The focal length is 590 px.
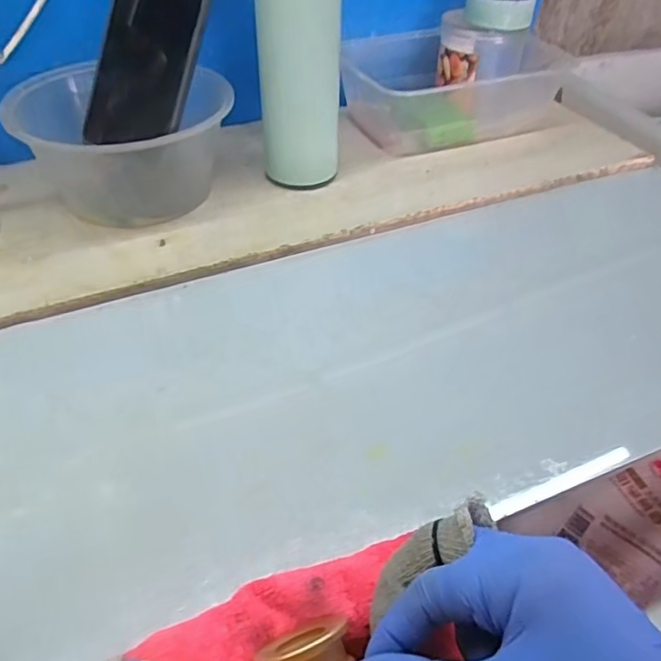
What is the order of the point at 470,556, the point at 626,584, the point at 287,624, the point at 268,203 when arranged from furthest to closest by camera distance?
the point at 268,203
the point at 626,584
the point at 287,624
the point at 470,556

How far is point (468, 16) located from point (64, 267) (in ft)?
1.396

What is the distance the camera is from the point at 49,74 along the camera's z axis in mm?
465

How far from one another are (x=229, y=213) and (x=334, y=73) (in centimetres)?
13.7

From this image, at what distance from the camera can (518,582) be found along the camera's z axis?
0.188m

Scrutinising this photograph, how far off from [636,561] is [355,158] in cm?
39.7

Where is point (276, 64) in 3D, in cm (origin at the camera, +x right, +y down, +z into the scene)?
(-4.2, -20.7, 46.2)

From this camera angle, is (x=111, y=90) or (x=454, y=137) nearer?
(x=111, y=90)

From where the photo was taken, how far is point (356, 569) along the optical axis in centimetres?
25.0

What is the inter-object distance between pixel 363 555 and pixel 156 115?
33.5 centimetres

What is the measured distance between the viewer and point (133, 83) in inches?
16.76

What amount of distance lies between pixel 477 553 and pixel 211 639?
0.352ft

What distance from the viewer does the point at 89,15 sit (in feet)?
1.551

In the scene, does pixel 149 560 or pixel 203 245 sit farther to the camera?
pixel 149 560

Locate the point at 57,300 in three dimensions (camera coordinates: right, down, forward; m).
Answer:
(-0.181, -0.020, 0.393)

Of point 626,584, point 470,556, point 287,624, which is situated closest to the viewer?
point 470,556

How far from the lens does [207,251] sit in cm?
43.8

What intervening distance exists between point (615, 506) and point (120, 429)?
415 mm

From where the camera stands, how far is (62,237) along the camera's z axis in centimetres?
44.8

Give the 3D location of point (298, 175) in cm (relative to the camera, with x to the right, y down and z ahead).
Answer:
(-2.7, -13.1, 50.0)

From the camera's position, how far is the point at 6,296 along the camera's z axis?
1.297 ft

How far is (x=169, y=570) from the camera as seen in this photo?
1.852ft

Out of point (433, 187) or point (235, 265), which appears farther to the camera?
point (433, 187)
